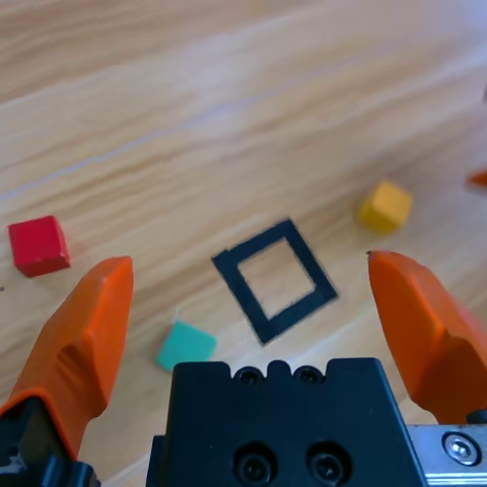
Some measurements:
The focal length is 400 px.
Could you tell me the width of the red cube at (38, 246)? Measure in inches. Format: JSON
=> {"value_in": 1.7}
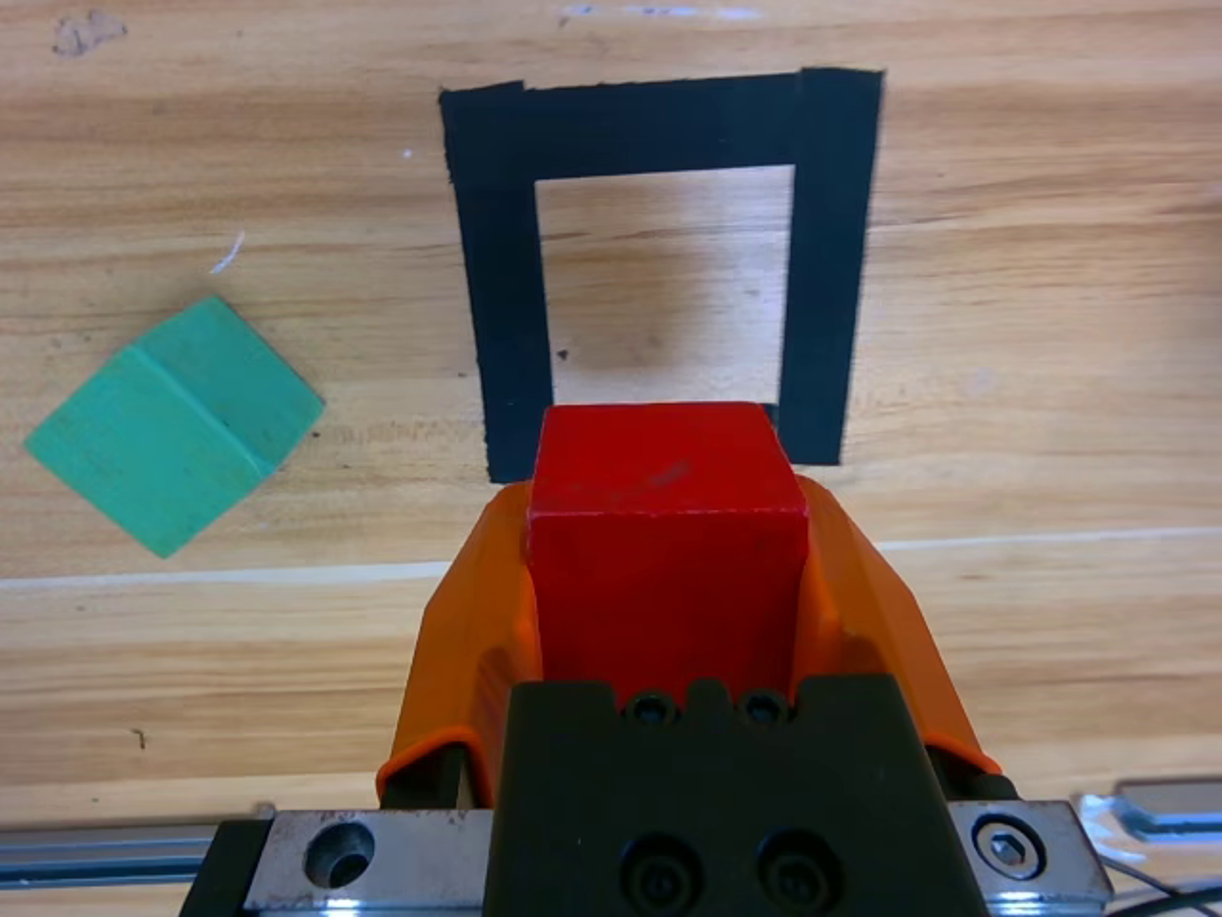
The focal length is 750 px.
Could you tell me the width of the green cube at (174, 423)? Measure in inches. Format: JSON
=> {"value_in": 2.2}
